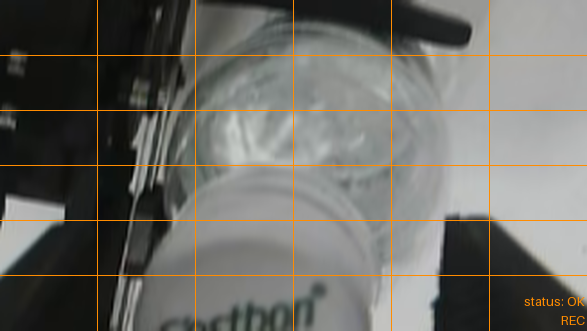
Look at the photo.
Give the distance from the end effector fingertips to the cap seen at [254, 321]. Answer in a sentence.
Distance from the claw tips to the cap seen at [254, 321] is estimated at 7 mm.
